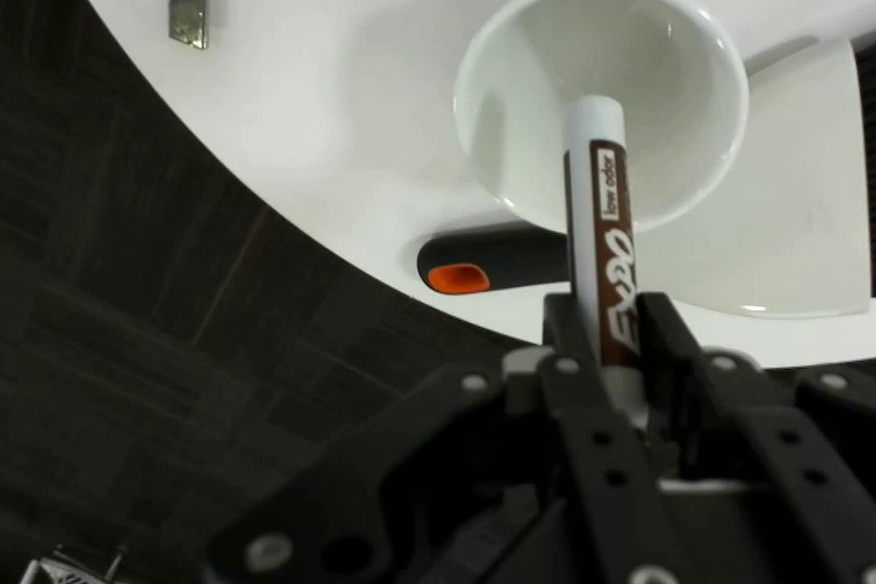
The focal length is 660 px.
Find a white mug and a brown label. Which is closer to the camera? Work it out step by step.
White mug: pixel (601, 33), depth ≈ 26.4 cm
Brown label: pixel (617, 290), depth ≈ 16.2 cm
Depths: 16.2 < 26.4
Answer: brown label
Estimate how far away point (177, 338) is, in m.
1.800
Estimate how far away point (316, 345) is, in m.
1.727
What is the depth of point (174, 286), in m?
1.661
